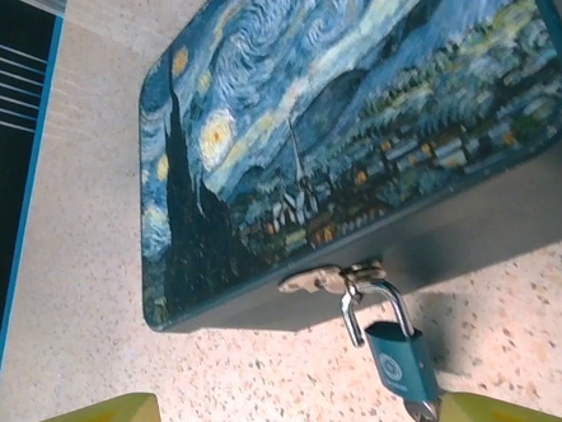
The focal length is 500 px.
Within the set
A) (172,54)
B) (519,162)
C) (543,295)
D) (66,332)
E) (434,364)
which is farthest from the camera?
(66,332)

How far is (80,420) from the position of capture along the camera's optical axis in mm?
78

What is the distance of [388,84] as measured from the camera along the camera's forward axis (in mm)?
126

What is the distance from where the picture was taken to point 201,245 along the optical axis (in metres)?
0.179

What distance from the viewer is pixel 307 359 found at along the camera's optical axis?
0.231 m

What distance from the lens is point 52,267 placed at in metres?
0.548

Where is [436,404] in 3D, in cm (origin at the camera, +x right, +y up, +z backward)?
(5.4, -6.7, -16.7)

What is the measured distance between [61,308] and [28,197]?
29.2cm

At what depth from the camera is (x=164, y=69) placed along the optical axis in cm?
23.0

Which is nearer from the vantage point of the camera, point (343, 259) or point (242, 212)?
point (343, 259)

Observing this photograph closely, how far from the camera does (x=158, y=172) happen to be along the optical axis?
0.217 m

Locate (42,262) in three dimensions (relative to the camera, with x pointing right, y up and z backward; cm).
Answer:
(-27.7, -6.0, -58.0)

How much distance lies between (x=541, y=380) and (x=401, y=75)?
106 millimetres

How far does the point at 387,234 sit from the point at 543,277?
6.9 cm

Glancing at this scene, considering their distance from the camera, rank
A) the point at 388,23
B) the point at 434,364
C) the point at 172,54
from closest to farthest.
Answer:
the point at 388,23 < the point at 434,364 < the point at 172,54

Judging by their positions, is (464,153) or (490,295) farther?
(490,295)

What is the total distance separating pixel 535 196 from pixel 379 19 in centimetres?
6.0

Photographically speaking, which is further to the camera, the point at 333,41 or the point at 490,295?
the point at 490,295

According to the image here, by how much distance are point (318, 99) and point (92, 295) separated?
0.368m

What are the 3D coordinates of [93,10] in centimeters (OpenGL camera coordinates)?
(-22.6, 24.1, -61.2)

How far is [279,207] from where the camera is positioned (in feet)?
0.491

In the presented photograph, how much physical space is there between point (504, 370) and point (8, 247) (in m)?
0.736

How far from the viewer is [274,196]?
6.02 inches
